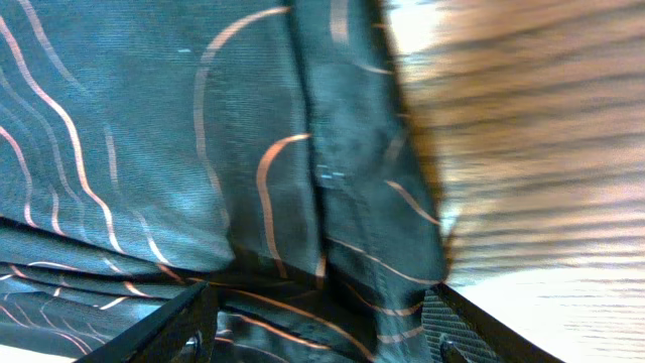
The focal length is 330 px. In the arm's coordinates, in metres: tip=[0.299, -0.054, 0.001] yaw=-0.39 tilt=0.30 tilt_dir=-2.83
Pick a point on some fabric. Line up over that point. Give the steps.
Fabric: at (209, 161)
Going straight down, the gripper lands at: (321, 290)
Gap right in the picture ≈ -0.032 m
Gap up in the picture ≈ 0.038 m
Picture right, in the arm's axes = (cos(yaw), sin(yaw)) = (cos(-0.39), sin(-0.39)) = (0.925, -0.380)
Picture up, in the arm's axes = (-sin(yaw), cos(yaw)) = (0.380, 0.925)
Move = gap right × picture right + gap up × picture up = -0.032 × (0.925, -0.380) + 0.038 × (0.380, 0.925) = (-0.015, 0.047) m
New position = tip + move = (0.299, -0.054) + (-0.015, 0.047) = (0.284, -0.007) m
Distance to move = √((-0.015)² + 0.047²) = 0.049 m
Lined up before the move (within 0.02 m)? 0.049 ≥ 0.02, so no
